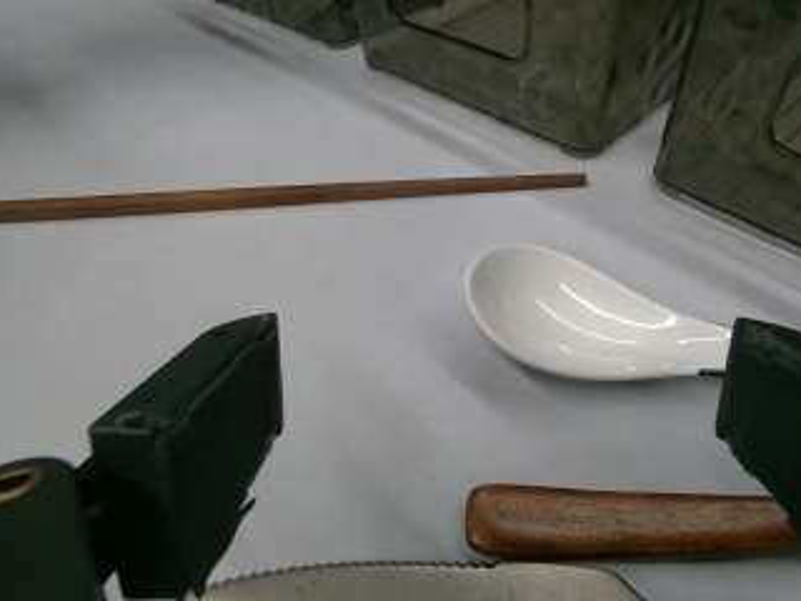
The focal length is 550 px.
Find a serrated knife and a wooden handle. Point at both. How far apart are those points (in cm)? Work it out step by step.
Serrated knife: pixel (451, 574), depth ≈ 12.1 cm
Wooden handle: pixel (531, 522), depth ≈ 12.4 cm
Gap across the image ≈ 2.1 cm
Depth gap = 12.4 - 12.1 = 0.3 cm
Total distance = sqrt(gap across the image^2 + depth gap^2) = sqrt(2.1^2 + 0.3^2) = 2.1 cm
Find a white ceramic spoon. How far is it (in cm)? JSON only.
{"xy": [576, 326], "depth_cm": 15.8}
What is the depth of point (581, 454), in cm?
13.9
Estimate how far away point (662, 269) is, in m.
0.18
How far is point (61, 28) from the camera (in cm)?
37.2
